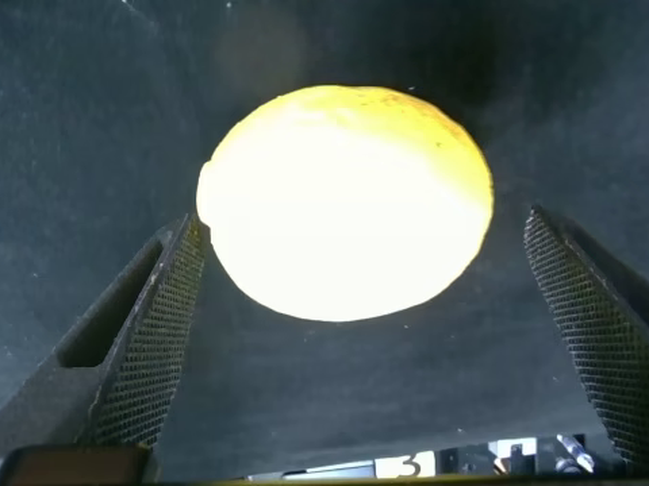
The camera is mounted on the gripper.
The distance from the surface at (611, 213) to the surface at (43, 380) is 189 mm.
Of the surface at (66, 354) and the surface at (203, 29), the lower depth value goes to the surface at (66, 354).
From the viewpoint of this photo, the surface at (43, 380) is 72 mm away.
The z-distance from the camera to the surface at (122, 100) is 125 mm.
